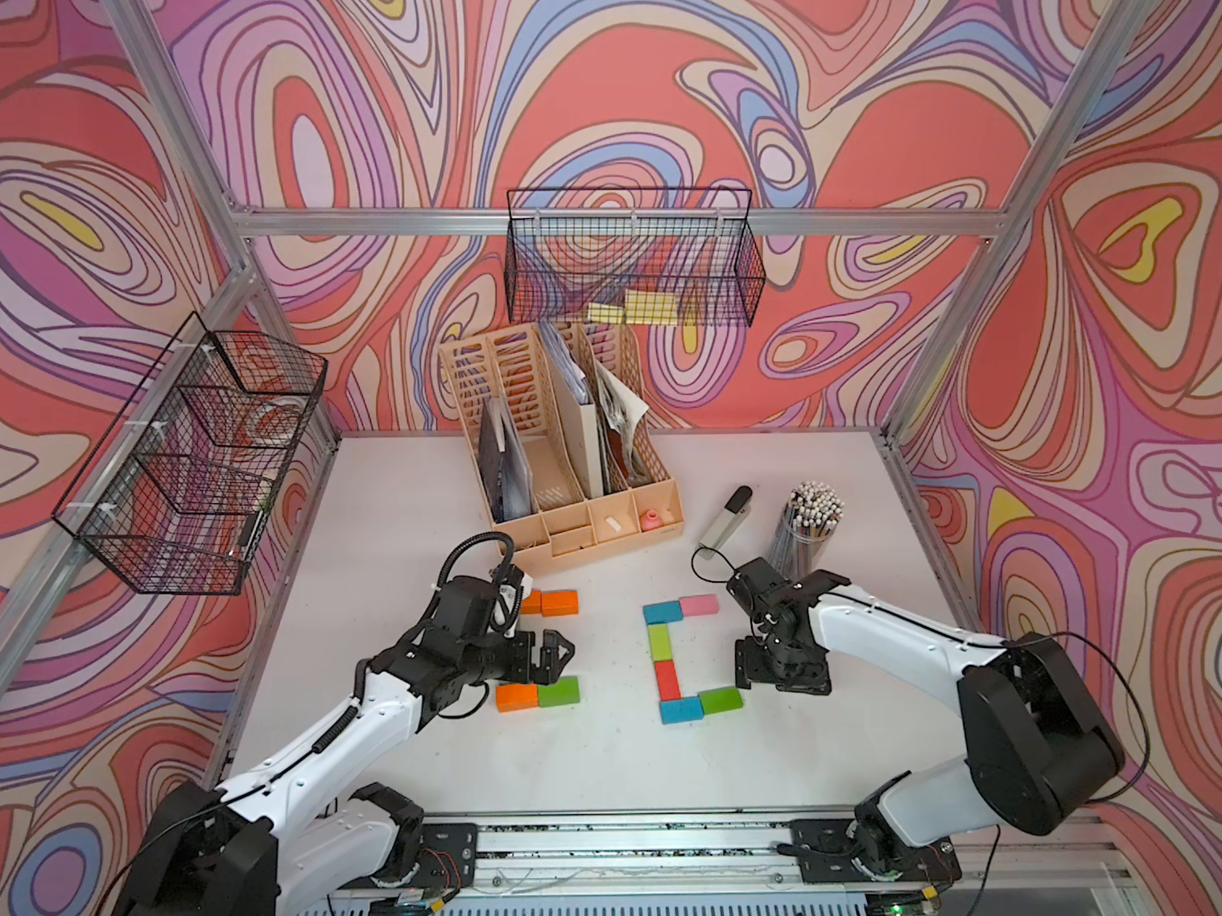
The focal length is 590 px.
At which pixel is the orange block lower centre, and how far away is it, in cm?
(509, 699), 86.2 cm
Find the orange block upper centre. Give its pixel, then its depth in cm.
(566, 602), 97.1 cm
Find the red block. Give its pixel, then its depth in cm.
(668, 681), 89.2 cm
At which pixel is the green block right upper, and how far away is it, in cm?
(566, 691), 87.6 cm
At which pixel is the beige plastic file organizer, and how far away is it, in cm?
(571, 470), 105.1 cm
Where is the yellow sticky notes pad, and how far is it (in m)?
(626, 312), 0.867 m
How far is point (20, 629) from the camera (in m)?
0.556
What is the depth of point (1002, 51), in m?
0.774
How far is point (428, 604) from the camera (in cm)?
67.0
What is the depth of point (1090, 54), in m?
0.754
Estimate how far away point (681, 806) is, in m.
0.799
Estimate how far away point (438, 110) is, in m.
0.820
